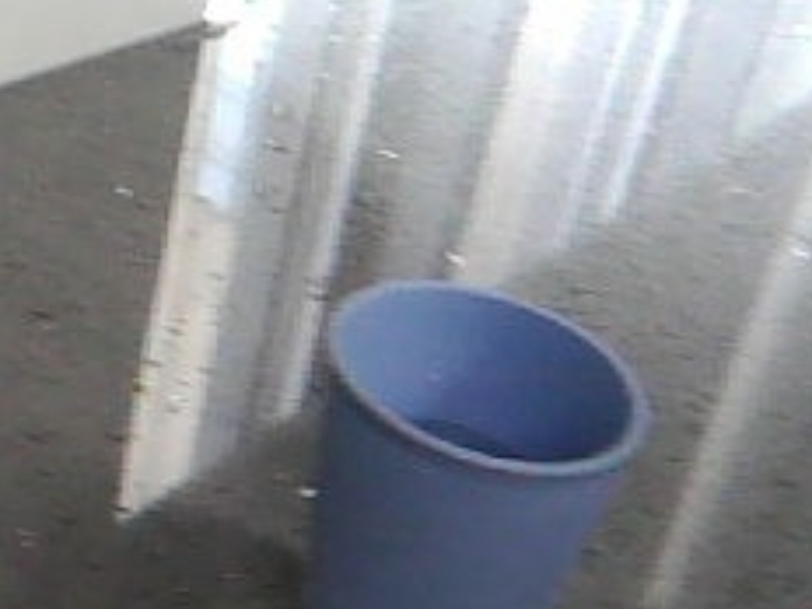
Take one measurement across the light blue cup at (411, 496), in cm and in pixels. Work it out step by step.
Real span ≈ 6.8 cm
Edges: (323, 449), (564, 577)
Apparent span = √((564 - 323)² + (577 - 449)²) = 273 px
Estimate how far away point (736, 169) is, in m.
0.836
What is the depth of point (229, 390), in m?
0.605
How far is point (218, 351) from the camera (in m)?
0.625
